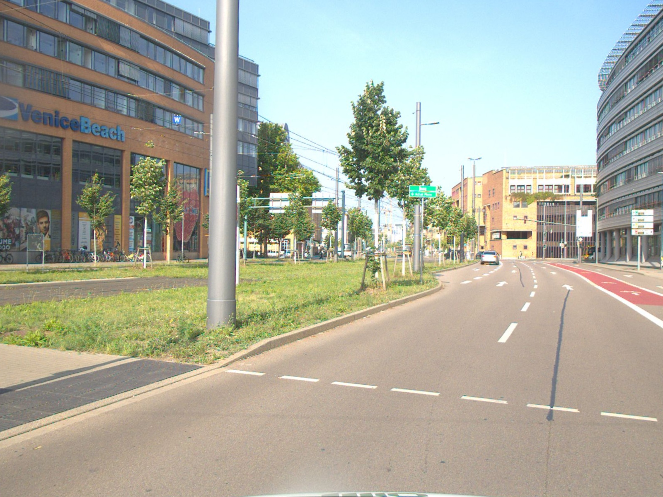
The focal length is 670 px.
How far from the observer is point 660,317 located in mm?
16065

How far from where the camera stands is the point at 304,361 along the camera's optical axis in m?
8.69

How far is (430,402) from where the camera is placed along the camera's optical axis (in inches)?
264

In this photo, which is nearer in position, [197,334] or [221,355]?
[221,355]

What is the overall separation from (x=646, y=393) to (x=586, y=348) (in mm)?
3242

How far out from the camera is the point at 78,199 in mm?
49582

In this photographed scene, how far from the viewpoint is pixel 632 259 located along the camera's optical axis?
7630cm

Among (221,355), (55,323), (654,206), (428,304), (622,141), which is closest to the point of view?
(221,355)

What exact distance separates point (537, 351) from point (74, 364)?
6527 millimetres

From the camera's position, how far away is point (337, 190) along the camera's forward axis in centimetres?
7196

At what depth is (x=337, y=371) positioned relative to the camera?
8081 mm

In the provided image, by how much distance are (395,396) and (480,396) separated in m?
0.93

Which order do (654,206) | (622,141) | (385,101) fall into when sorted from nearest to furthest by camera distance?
(385,101) < (654,206) < (622,141)

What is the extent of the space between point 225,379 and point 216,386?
311mm

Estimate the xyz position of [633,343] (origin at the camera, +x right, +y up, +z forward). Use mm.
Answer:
(5088, -1528, 11222)

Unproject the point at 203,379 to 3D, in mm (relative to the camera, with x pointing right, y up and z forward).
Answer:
(-1416, -1385, 7428)

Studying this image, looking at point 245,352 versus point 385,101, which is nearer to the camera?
point 245,352

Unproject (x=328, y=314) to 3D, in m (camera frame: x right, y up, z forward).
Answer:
(-0.06, -1.20, 12.71)

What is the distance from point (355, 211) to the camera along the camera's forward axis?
258 ft

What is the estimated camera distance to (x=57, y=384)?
22.5ft

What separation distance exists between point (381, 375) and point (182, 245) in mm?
71104

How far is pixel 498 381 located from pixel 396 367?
4.28 feet

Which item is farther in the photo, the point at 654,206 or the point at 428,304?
the point at 654,206
